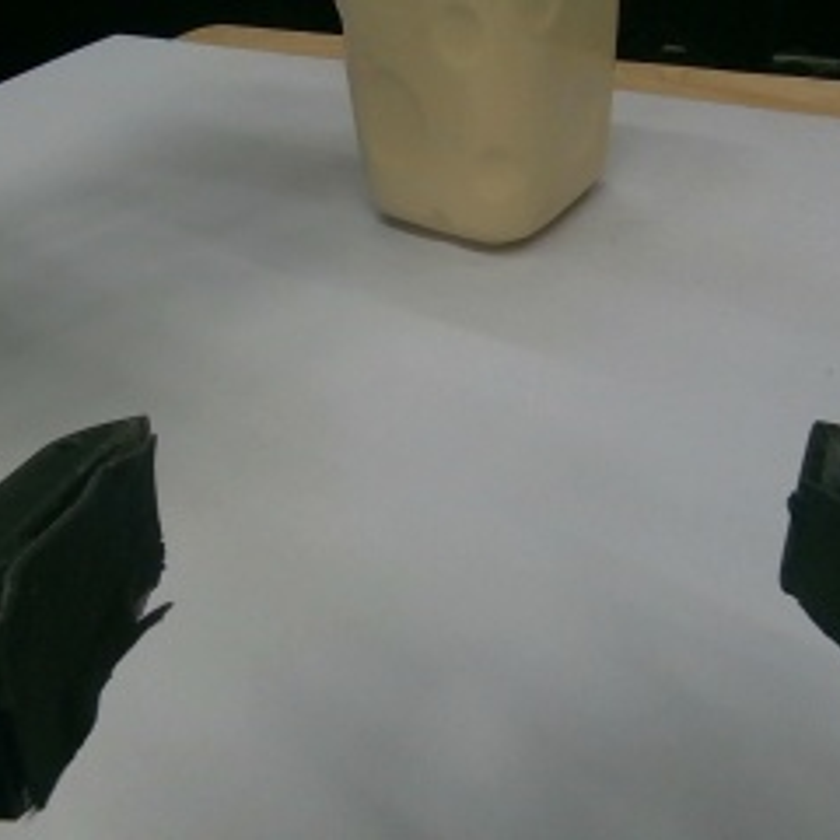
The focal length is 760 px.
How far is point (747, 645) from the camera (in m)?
0.167
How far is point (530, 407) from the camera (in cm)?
23.2
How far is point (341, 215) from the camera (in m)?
0.338
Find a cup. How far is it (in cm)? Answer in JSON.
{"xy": [484, 106], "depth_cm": 25.4}
